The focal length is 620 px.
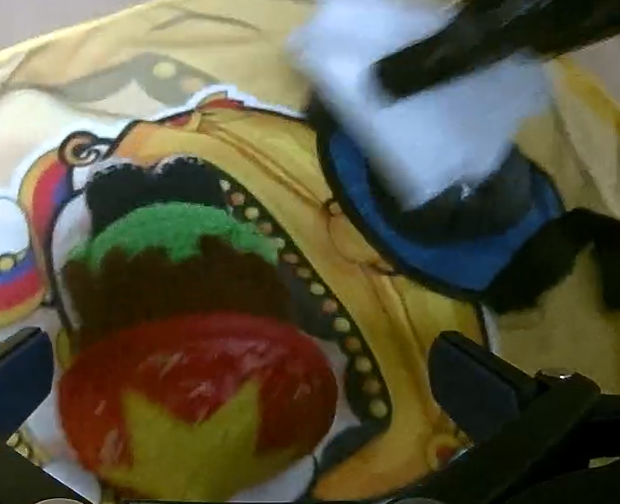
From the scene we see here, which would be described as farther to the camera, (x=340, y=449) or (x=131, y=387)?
(x=340, y=449)

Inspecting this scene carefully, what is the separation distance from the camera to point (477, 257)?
246mm

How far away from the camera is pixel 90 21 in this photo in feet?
0.963

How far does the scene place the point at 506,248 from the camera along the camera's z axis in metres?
0.248

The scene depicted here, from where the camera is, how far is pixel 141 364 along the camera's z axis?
0.145 meters

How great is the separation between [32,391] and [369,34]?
173mm

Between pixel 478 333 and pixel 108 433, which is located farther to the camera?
pixel 478 333

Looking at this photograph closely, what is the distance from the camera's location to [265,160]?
264 mm

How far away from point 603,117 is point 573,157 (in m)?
0.048

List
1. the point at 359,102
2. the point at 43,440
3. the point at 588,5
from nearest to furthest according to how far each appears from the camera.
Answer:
the point at 588,5 < the point at 43,440 < the point at 359,102

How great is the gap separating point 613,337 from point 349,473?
0.441 ft

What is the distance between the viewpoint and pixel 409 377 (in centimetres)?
22.4

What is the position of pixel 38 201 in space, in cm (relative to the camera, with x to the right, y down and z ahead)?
(-10.9, -1.9, 23.3)

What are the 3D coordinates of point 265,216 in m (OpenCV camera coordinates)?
(-0.018, -0.014, 0.247)

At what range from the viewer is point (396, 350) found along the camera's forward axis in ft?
0.751

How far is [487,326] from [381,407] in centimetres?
5.8

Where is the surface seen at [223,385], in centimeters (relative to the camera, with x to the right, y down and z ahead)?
(-2.0, 3.2, 14.5)

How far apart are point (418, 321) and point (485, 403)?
12.5cm

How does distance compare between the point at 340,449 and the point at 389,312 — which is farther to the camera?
the point at 389,312

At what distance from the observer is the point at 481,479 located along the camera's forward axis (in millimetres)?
73

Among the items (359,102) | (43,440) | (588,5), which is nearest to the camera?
(588,5)

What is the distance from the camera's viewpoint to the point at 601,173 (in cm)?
30.2

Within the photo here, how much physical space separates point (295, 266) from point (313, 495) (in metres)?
0.088
